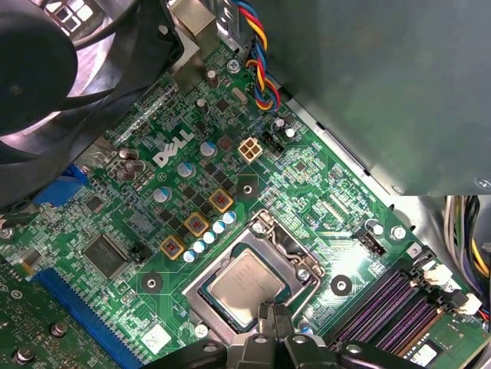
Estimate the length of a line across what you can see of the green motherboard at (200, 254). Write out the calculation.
Real span ≈ 16.0 cm
Endpoints: (119, 338), (317, 136)
Span in the image = √((317 - 119)² + (338 - 136)²) = 283 px
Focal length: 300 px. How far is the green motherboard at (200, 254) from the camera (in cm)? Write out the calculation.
Depth = focal length · real span / span in the image = 300 · 16.0 / 283 = 17.0 cm
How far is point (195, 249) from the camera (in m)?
0.164
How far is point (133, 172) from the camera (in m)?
0.167
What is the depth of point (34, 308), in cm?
14.3
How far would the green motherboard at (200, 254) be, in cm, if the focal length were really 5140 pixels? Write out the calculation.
Depth = focal length · real span / span in the image = 5140 · 16.0 / 283 = 290.6 cm
